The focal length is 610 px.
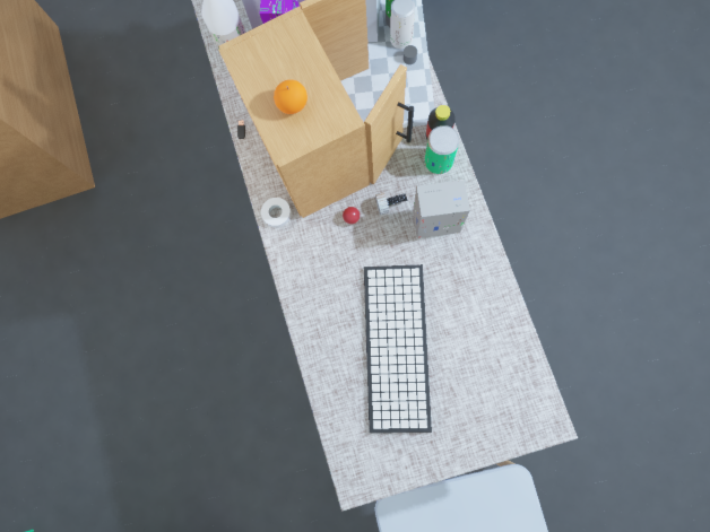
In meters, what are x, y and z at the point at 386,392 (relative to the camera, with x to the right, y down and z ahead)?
(0.066, 0.269, 1.298)

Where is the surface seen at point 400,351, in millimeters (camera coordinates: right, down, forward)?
(98, 184, 1312)

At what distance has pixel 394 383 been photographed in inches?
51.12

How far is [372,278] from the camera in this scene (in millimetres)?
1351

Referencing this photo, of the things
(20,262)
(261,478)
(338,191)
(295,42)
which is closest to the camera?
(295,42)

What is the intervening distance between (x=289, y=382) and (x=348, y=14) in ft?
4.537

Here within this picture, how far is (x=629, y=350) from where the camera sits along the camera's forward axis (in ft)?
7.202

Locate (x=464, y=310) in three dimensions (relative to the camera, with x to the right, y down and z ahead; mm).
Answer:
(237, 96, 1341)

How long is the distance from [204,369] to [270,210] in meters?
1.055

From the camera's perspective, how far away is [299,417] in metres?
2.199

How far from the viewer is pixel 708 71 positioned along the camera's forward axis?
2.399m

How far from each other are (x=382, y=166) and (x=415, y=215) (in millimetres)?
142

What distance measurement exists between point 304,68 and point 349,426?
734 millimetres

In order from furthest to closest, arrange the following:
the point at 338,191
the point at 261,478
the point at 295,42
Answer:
the point at 261,478 → the point at 338,191 → the point at 295,42

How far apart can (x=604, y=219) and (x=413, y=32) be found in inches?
47.93

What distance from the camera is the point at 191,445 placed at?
219.6 cm

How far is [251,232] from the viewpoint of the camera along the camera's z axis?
235.5 centimetres

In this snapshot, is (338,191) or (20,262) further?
(20,262)

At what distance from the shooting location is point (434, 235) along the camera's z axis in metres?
1.373

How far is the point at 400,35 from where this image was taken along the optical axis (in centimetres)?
142.1

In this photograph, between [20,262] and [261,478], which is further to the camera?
[20,262]

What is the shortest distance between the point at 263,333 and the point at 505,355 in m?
1.161
